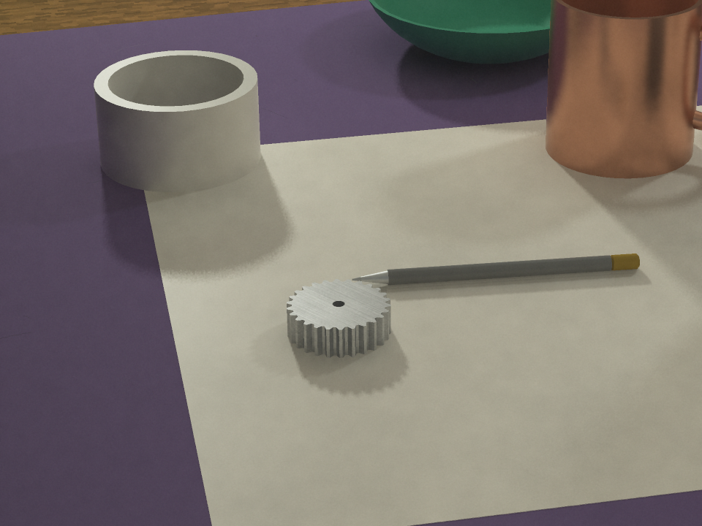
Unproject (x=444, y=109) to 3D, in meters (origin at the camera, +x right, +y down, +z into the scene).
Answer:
(0.057, -0.093, 1.106)

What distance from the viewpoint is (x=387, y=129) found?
108.0 cm

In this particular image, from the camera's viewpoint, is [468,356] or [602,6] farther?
[602,6]

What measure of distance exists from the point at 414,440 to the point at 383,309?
9.1 centimetres

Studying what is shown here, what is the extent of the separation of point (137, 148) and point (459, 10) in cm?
32.4

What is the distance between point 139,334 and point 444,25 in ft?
1.422

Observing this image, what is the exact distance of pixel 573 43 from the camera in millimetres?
993

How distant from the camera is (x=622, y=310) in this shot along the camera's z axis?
2.898 feet

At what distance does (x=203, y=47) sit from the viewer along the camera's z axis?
1.203 metres

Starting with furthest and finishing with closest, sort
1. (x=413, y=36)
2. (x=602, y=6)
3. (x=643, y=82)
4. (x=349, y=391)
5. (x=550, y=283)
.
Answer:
(x=413, y=36), (x=602, y=6), (x=643, y=82), (x=550, y=283), (x=349, y=391)

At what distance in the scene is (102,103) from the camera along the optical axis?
3.298ft

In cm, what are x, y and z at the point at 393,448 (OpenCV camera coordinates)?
(1.8, 7.9, 77.9)

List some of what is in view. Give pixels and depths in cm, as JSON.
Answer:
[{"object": "gear", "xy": [338, 318], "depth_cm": 85.0}, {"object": "bowl", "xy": [473, 20], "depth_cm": 122.9}]

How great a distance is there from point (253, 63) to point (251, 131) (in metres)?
0.165

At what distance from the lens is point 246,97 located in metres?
1.007

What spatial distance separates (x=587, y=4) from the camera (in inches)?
41.26

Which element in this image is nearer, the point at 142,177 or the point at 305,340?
the point at 305,340

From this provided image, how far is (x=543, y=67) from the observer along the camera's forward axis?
1.163 metres
